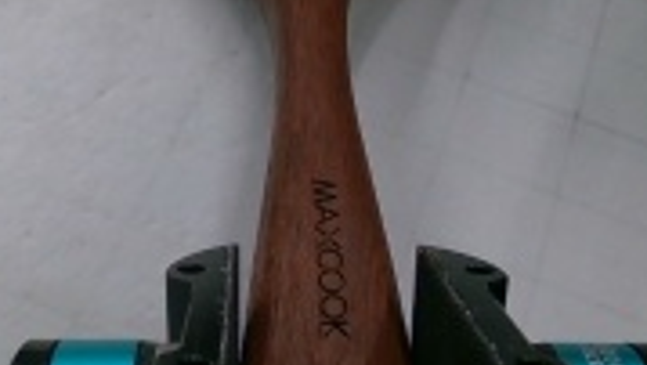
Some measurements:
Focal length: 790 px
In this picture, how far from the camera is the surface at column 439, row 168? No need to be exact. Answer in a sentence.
From where the picture was taken, the surface at column 439, row 168 is about 16 cm away.

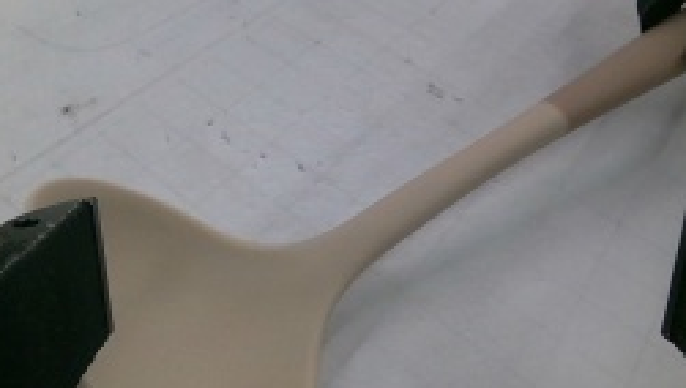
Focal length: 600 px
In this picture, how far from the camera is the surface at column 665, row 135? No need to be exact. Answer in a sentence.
From where the picture was taken, the surface at column 665, row 135 is about 26 cm away.

